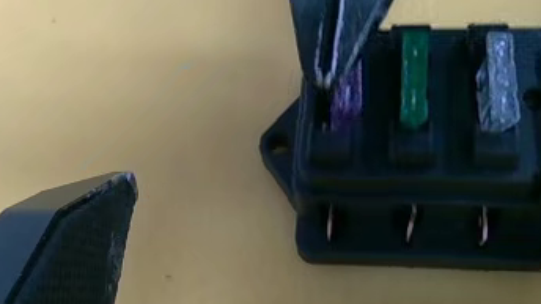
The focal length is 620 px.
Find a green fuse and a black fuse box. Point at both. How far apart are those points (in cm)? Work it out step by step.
Green fuse: at (415, 49), depth ≈ 11.5 cm
Black fuse box: at (453, 196), depth ≈ 11.4 cm
Difference across the image ≈ 2.8 cm
Depth difference = 11.5 − 11.4 = 0.1 cm
Total distance = √(difference across the image² + depth difference²) = √(2.8² + 0.1²) = 2.8 cm
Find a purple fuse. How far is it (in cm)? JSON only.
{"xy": [348, 98], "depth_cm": 11.5}
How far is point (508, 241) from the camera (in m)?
0.124
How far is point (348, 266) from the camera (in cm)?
13.1
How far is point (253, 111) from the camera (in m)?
0.150
